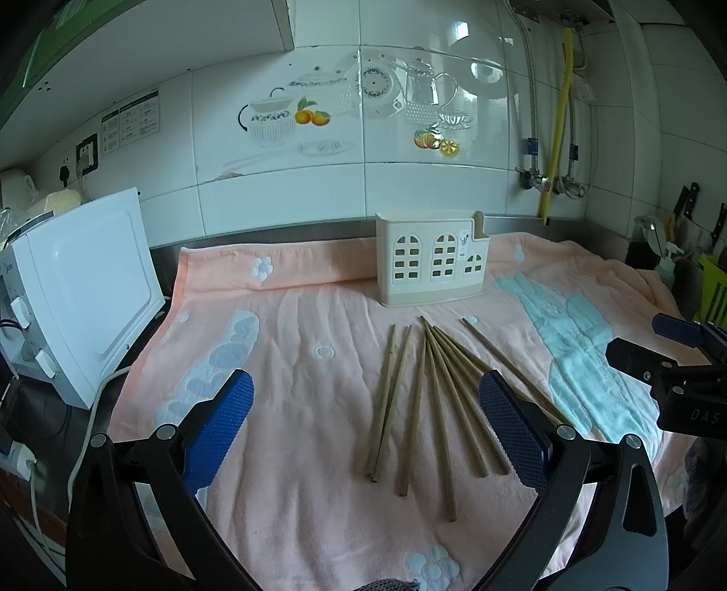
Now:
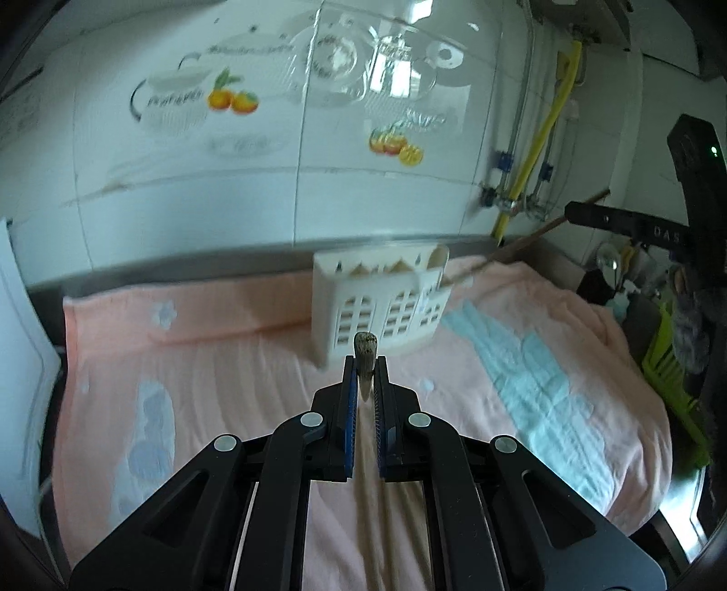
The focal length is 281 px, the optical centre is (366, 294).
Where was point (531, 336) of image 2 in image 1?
[577, 296]
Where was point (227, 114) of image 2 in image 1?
[309, 126]
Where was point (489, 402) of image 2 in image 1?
[527, 335]
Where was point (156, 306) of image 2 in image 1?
[256, 261]
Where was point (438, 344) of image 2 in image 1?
[486, 296]
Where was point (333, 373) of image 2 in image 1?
[393, 306]
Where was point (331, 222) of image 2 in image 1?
[393, 202]
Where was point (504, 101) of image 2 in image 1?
[520, 96]
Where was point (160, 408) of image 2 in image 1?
[248, 325]
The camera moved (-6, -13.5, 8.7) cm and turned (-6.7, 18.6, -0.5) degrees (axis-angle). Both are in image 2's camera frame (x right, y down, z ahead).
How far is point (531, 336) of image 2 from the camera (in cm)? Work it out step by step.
In image 1: (577, 296)
Lens distortion: too large to triangulate
Estimated depth ≈ 47.8 cm
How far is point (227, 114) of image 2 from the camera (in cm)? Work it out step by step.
In image 1: (309, 126)
Lens distortion: too large to triangulate
Estimated depth ≈ 25.8 cm
